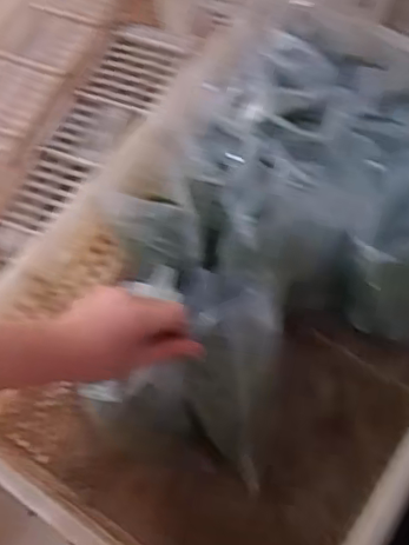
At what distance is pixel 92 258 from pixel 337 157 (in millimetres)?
315

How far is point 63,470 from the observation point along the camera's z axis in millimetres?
802

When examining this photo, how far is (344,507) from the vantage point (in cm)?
74.4

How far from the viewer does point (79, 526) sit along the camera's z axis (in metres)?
0.620

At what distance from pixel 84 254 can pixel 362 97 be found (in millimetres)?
368

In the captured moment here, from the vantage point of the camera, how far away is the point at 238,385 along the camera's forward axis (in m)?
0.674

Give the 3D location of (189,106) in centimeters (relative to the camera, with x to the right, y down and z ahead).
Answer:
(-1.5, -18.8, 77.7)

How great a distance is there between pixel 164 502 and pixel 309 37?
57.6cm

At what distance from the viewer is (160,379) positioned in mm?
664

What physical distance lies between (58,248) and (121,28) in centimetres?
53.1

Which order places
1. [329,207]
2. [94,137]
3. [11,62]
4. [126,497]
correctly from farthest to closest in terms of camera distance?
1. [11,62]
2. [94,137]
3. [126,497]
4. [329,207]

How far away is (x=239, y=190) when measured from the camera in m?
0.716

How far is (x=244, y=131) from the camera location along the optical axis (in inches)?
29.46

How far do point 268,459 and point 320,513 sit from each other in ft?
0.274

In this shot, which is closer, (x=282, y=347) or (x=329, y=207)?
(x=329, y=207)

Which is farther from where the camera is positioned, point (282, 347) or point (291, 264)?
point (282, 347)

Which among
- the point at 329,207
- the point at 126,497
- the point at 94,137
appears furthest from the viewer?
the point at 94,137

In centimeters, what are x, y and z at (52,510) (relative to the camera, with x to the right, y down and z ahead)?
(-13.4, 21.4, 62.5)

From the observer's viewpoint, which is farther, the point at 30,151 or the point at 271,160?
the point at 30,151

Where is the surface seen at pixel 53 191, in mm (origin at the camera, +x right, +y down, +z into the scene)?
(-209, -114, 989)

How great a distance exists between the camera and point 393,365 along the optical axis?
2.552 ft

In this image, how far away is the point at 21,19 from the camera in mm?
1222

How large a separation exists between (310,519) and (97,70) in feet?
2.505
